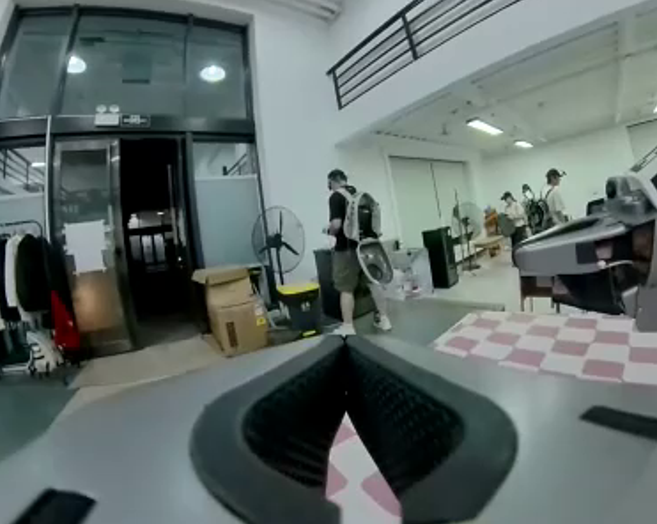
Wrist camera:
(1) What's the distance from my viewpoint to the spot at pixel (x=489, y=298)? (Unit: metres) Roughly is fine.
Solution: Around 3.56 m
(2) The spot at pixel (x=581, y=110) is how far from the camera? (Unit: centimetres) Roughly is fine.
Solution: Around 321 cm
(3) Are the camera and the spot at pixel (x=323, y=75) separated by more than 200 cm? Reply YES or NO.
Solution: YES
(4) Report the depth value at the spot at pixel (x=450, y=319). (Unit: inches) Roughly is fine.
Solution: Around 118 in
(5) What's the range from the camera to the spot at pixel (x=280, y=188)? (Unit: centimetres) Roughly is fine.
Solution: Around 346 cm
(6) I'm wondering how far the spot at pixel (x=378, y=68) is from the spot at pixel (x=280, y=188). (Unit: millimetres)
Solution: Around 2202 mm
